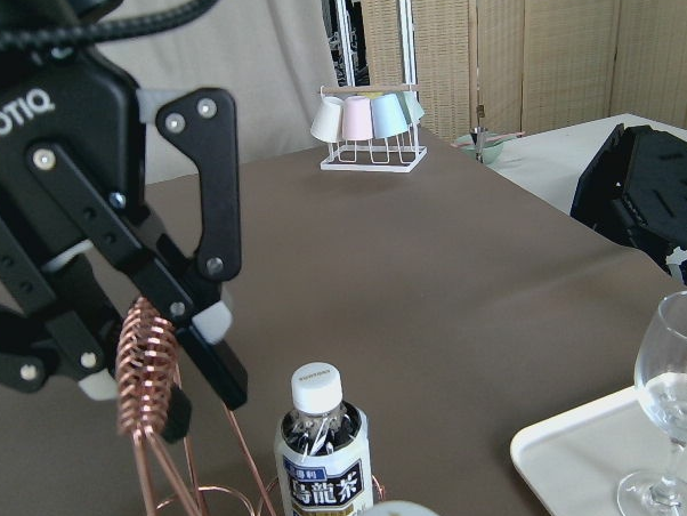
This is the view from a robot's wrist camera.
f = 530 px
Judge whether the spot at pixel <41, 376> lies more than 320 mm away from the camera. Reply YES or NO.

NO

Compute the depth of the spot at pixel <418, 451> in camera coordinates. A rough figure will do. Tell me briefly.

Its depth is about 522 mm.

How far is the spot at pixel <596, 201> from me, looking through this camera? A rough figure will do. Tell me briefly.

The camera is 872 mm from the spot at pixel <596, 201>.

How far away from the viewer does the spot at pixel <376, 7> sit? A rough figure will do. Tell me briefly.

1841 mm or so.

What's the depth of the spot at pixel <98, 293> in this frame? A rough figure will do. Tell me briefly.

Depth: 188 mm.

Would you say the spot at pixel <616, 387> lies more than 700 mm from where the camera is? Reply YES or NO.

NO

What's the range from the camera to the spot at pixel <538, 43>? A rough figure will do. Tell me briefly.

2079 mm.

